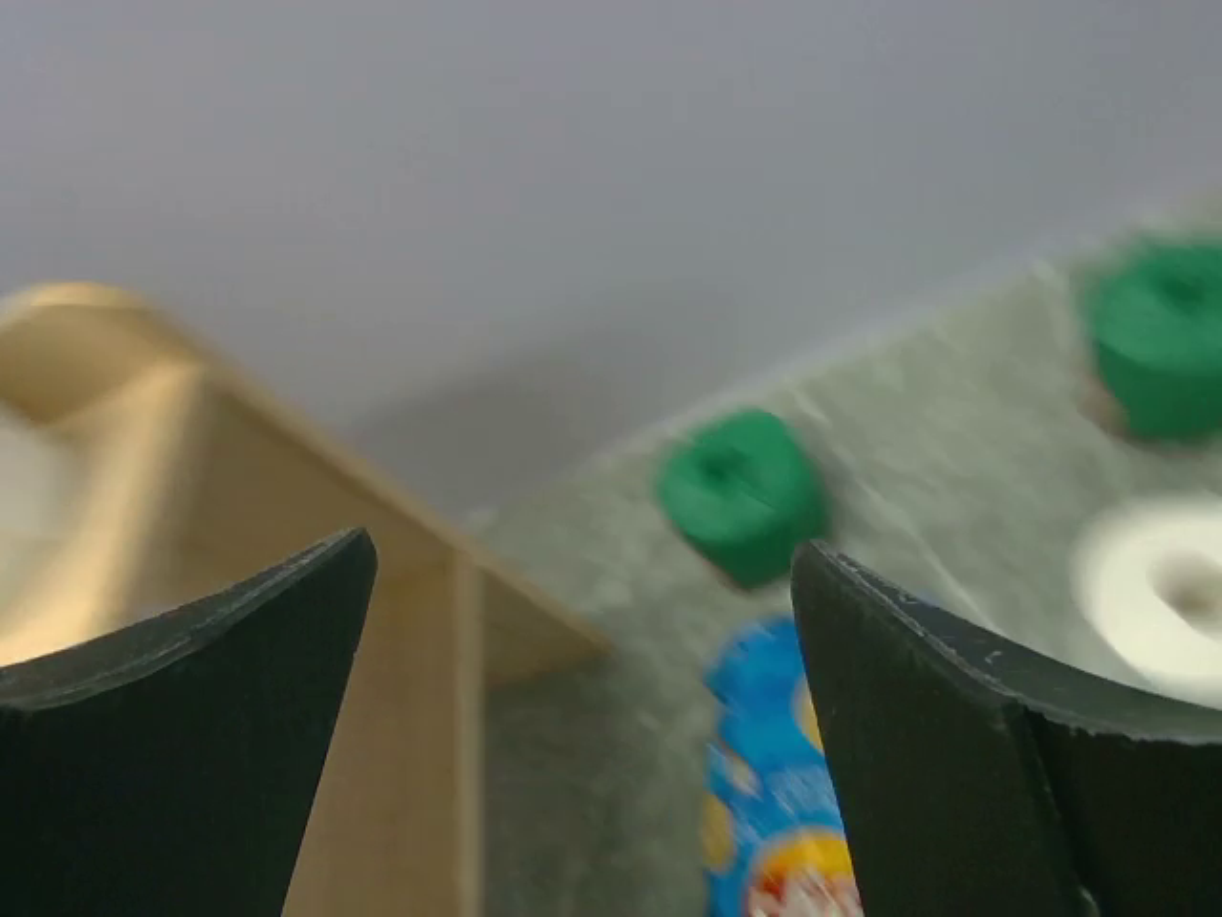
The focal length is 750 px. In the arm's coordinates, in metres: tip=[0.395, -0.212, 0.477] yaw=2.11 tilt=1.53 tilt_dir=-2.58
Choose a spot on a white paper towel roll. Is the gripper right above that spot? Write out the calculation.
White paper towel roll: pixel (1148, 562)
Spot straight below the gripper: (876, 880)
Offset right in the image ≈ 0.188 m
Offset up in the image ≈ 0.135 m
Image right, in the arm's axes = (cos(yaw), sin(yaw)) = (cos(2.11), sin(2.11)) = (-0.513, 0.858)
Image up, in the arm's axes = (-sin(yaw), cos(yaw)) = (-0.858, -0.513)
Move = offset right · image right + offset up · image up = 0.188 · (-0.513, 0.858) + 0.135 · (-0.858, -0.513) = (-0.212, 0.092) m
Target = tip + move = (0.395, -0.212) + (-0.212, 0.092) = (0.183, -0.120) m
Length of the move = √((-0.212)² + 0.092²) = 0.231 m
Lined up (within 0.02 m)? 0.231 ≥ 0.02, so no
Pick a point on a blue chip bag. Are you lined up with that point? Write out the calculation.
Blue chip bag: pixel (774, 841)
Spot straight below the gripper: (876, 880)
Offset right in the image ≈ -0.059 m
Offset up in the image ≈ 0.022 m
Image right, in the arm's axes = (cos(yaw), sin(yaw)) = (cos(2.11), sin(2.11)) = (-0.513, 0.858)
Image up, in the arm's axes = (-sin(yaw), cos(yaw)) = (-0.858, -0.513)
Move = offset right · image right + offset up · image up = -0.059 · (-0.513, 0.858) + 0.022 · (-0.858, -0.513) = (0.011, -0.062) m
Target = tip + move = (0.395, -0.212) + (0.011, -0.062) = (0.406, -0.274) m
Length of the move = √(0.011² + (-0.062)²) = 0.063 m
Lined up (within 0.02 m)? 0.063 ≥ 0.02, so no
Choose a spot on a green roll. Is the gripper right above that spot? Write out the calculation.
Green roll: pixel (739, 488)
Spot straight below the gripper: (876, 880)
Offset right in the image ≈ -0.037 m
Offset up in the image ≈ 0.240 m
Image right, in the arm's axes = (cos(yaw), sin(yaw)) = (cos(2.11), sin(2.11)) = (-0.513, 0.858)
Image up, in the arm's axes = (-sin(yaw), cos(yaw)) = (-0.858, -0.513)
Move = offset right · image right + offset up · image up = -0.037 · (-0.513, 0.858) + 0.240 · (-0.858, -0.513) = (-0.187, -0.155) m
Target = tip + move = (0.395, -0.212) + (-0.187, -0.155) = (0.208, -0.367) m
Length of the move = √((-0.187)² + (-0.155)²) = 0.243 m
Lined up (within 0.02 m)? 0.243 ≥ 0.02, so no
